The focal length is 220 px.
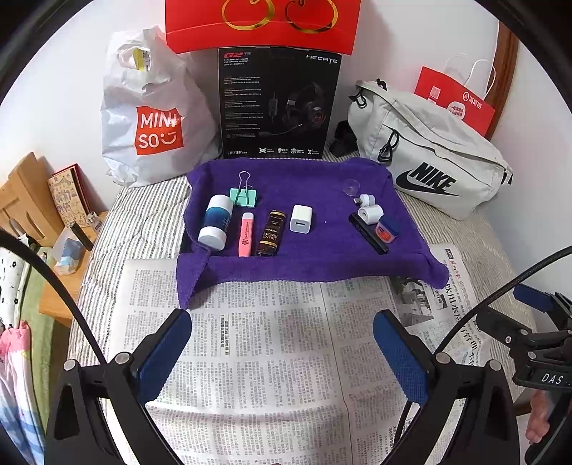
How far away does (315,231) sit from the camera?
31.0cm

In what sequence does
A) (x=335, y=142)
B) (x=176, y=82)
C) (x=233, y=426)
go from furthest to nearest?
(x=335, y=142)
(x=176, y=82)
(x=233, y=426)

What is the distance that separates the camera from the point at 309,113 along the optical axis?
35.3 cm

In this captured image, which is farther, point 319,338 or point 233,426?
point 319,338

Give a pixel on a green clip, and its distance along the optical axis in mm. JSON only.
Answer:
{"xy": [244, 194], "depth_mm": 324}

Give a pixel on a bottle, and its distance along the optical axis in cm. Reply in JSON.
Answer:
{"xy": [215, 221], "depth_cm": 26.6}

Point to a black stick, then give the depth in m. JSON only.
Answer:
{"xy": [368, 232], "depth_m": 0.296}

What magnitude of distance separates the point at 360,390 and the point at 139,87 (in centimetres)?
44.6

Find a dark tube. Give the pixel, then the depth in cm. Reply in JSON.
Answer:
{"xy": [272, 232], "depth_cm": 29.2}

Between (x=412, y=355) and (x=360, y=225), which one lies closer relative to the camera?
(x=412, y=355)

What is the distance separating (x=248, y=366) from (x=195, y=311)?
88mm

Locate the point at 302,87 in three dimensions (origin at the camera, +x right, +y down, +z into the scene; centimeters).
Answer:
(3.6, -28.0, 30.8)

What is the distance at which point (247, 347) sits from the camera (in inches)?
8.48

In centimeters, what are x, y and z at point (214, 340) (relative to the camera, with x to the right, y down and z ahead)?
(-7.4, 10.0, 21.6)

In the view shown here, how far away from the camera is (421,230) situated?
34.1 cm

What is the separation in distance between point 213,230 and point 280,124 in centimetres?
25.2

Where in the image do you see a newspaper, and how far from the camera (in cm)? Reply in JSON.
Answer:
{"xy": [278, 357], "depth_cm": 21.1}

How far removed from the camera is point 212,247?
10.60 inches

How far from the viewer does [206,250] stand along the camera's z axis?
0.246 meters

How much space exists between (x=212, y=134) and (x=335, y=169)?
240 millimetres

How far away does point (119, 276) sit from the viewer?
0.248 meters

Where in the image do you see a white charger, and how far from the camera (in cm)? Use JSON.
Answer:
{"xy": [300, 219], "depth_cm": 28.9}

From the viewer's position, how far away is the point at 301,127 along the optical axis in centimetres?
37.6
